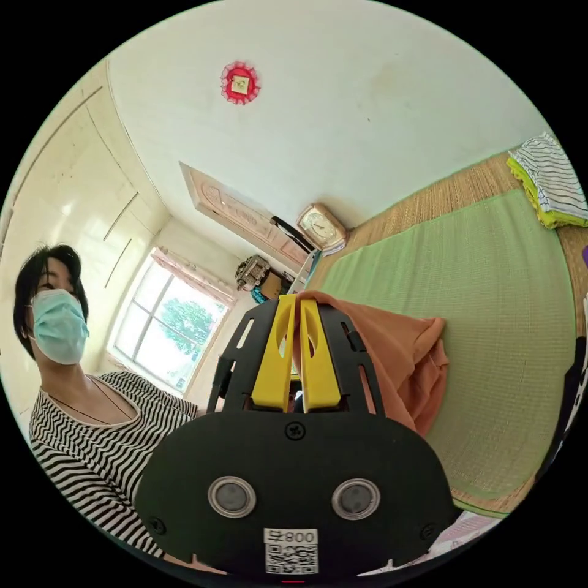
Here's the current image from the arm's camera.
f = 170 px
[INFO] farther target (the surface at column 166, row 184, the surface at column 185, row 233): surface at column 185, row 233
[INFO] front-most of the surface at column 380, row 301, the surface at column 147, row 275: surface at column 380, row 301
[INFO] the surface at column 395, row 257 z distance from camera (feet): 2.0
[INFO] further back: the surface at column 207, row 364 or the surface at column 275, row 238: surface at column 207, row 364
